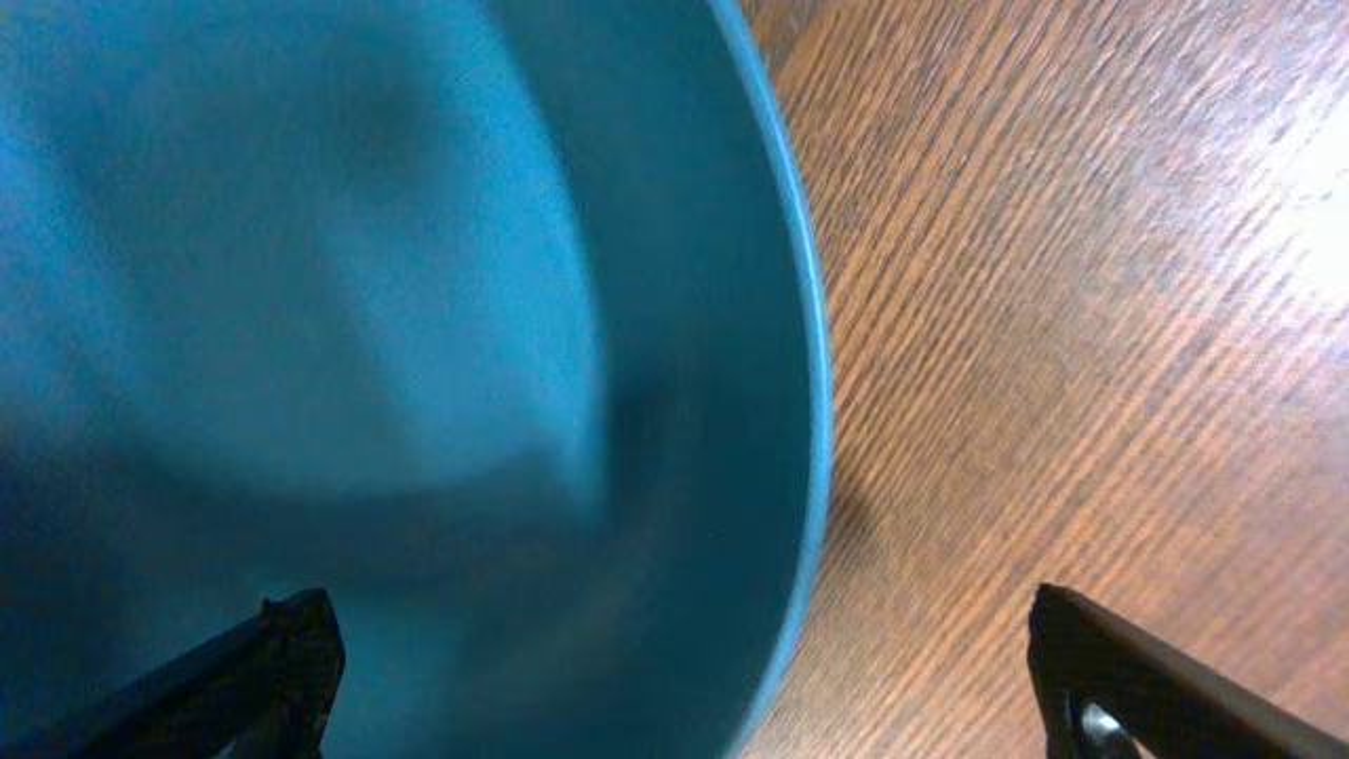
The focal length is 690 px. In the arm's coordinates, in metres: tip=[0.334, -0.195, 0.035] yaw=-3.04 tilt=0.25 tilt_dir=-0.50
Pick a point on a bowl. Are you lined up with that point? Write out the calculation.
Bowl: at (414, 361)
Going straight down, the gripper lands at: (707, 513)
Offset right in the picture ~ -0.061 m
Offset up in the picture ~ 0.024 m
Picture right, in the arm's axes = (cos(yaw), sin(yaw)) = (cos(-3.04), sin(-3.04)) = (-0.995, -0.101)
Picture up, in the arm's axes = (-sin(yaw), cos(yaw)) = (0.101, -0.995)
Move = offset right * picture right + offset up * picture up = -0.061 * (-0.995, -0.101) + 0.024 * (0.101, -0.995) = (0.063, -0.018) m
Goal = tip + move = (0.334, -0.195) + (0.063, -0.018) = (0.397, -0.213) m
Distance to move = sqrt(0.063**2 + (-0.018)**2) = 0.066 m
Lined up (within 0.02 m)? 0.066 >= 0.02, so no
